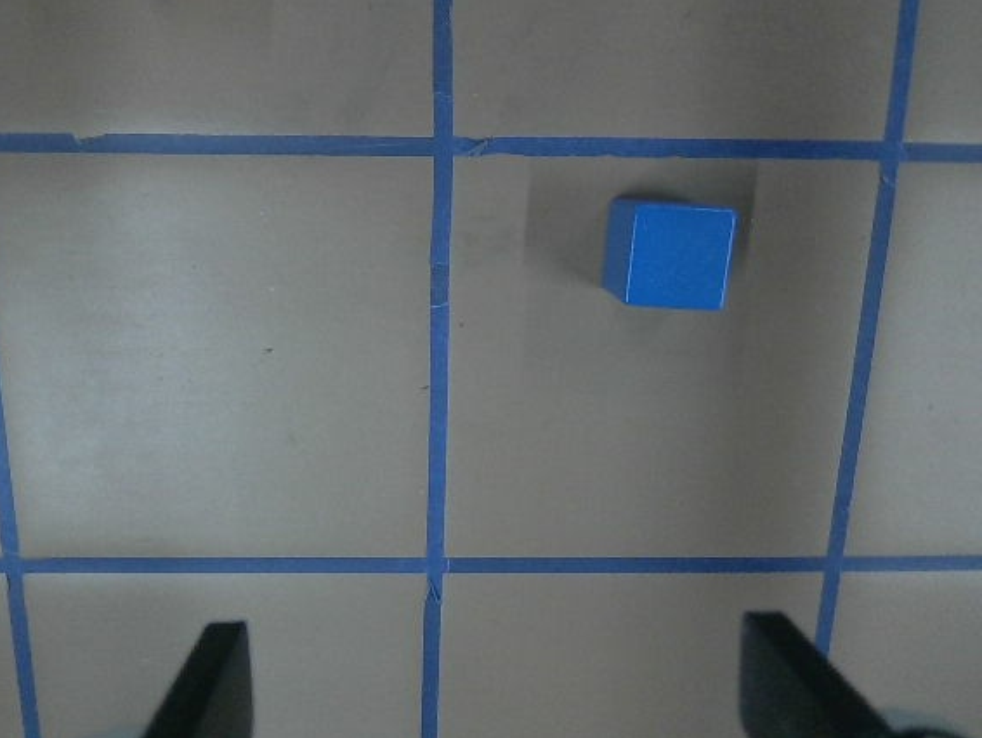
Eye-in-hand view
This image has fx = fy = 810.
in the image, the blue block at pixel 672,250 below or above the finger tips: above
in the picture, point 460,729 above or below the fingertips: below
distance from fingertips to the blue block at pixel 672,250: 270mm
